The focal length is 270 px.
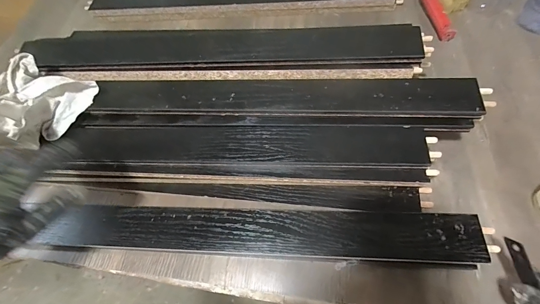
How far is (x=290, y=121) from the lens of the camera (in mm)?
368

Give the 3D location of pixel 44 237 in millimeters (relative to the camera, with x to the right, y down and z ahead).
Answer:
(-307, 116, 365)

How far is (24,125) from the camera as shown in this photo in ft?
1.149

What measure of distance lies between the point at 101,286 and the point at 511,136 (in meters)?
1.487

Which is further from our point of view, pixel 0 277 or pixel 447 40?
pixel 0 277

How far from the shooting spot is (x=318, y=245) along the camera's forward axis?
328mm

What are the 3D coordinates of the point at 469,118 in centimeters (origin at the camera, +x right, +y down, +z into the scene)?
(25.0, -4.2, 33.7)

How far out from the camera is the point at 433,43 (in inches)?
19.21

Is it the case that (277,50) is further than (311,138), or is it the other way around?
(277,50)

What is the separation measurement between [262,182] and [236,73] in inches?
6.56

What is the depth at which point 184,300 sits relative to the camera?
1108mm

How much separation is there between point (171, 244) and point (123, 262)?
8.9cm

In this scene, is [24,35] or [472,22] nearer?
[472,22]

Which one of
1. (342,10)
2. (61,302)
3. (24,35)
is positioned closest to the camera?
(342,10)

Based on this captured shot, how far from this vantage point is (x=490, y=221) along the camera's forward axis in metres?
0.341

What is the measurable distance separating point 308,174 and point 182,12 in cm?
44.6

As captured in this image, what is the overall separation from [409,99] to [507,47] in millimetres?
280

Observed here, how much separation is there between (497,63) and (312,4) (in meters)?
0.338

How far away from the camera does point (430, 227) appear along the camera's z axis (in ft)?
1.053

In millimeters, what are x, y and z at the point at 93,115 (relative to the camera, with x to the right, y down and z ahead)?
(-267, -55, 407)

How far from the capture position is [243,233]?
13.50 inches

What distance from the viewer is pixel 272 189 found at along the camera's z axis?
1.255 feet

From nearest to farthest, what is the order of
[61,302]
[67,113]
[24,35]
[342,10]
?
[67,113] → [342,10] → [24,35] → [61,302]
